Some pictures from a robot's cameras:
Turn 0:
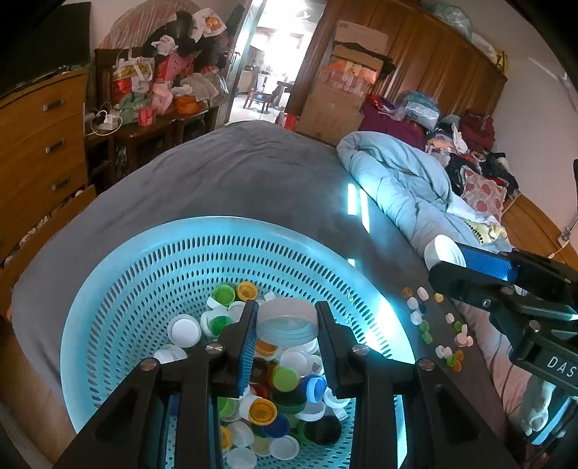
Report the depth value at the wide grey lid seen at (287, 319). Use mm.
97 mm

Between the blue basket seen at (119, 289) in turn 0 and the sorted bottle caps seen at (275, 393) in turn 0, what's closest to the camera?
the blue basket

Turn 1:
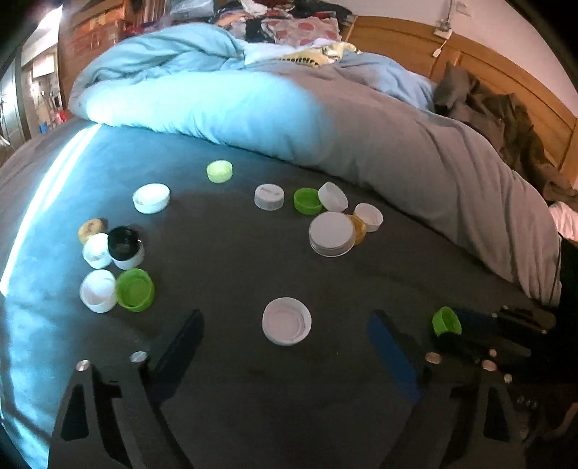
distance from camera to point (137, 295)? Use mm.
125 mm

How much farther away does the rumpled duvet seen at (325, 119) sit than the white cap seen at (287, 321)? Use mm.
88 mm

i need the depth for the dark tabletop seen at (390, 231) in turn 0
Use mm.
675 mm

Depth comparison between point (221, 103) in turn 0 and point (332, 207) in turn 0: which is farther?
point (221, 103) in turn 0

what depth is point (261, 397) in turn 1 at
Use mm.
104 mm

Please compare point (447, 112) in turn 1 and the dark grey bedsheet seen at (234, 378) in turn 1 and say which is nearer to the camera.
the dark grey bedsheet seen at (234, 378) in turn 1

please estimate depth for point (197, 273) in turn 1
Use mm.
154 mm

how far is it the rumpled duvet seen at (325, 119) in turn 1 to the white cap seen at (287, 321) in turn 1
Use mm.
214 mm

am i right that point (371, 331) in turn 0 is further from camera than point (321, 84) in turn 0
no

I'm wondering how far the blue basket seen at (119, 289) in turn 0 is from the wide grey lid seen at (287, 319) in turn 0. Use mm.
181 mm

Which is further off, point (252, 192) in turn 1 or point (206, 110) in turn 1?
point (206, 110) in turn 1

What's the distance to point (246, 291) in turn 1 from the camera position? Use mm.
151 mm

